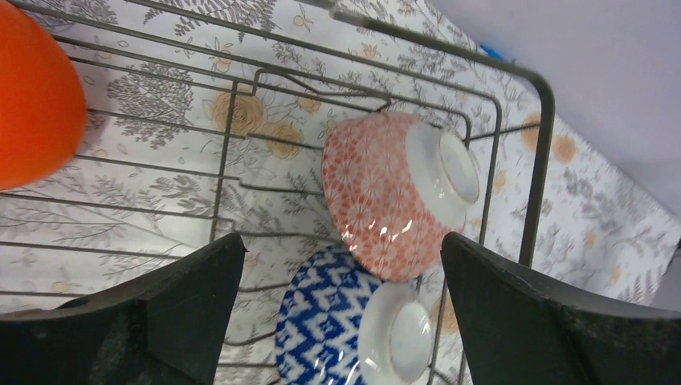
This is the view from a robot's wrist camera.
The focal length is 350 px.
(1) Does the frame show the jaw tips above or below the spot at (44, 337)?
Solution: above
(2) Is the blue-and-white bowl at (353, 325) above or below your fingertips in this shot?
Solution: below
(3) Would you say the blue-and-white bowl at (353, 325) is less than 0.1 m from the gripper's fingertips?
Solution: yes
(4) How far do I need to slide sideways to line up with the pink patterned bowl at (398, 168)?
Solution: right 0.030 m
